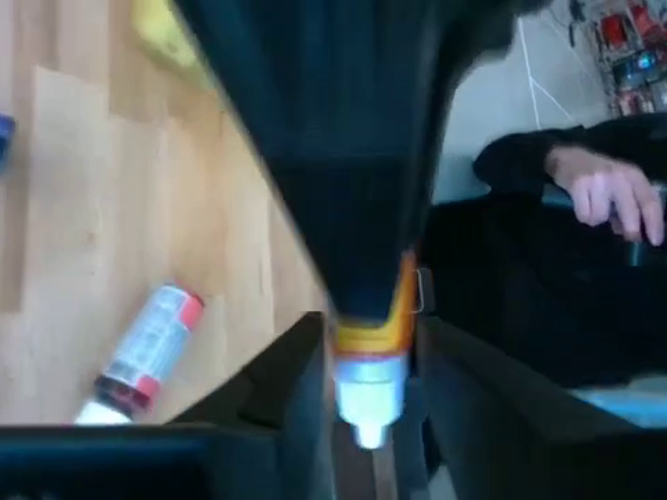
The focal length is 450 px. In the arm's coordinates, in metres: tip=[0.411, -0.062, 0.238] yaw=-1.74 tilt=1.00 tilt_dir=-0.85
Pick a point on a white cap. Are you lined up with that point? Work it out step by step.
White cap: at (367, 396)
Spot straight below the gripper: (91, 384)
Gap right in the image ≈ -0.004 m
Gap up in the image ≈ -0.015 m
Image right, in the arm's axes = (cos(yaw), sin(yaw)) = (cos(-1.74), sin(-1.74)) = (-0.168, -0.986)
Image up, in the arm's axes = (-sin(yaw), cos(yaw)) = (0.986, -0.168)
Move = gap right * image right + gap up * image up = -0.004 * (-0.168, -0.986) + (-0.015) * (0.986, -0.168) = (-0.014, 0.006) m
Target = tip + move = (0.411, -0.062) + (-0.014, 0.006) = (0.397, -0.056) m
Length of the move = sqrt((-0.014)^2 + 0.006^2) = 0.015 m
Lined up (within 0.02 m)? 0.015 < 0.02, so yes
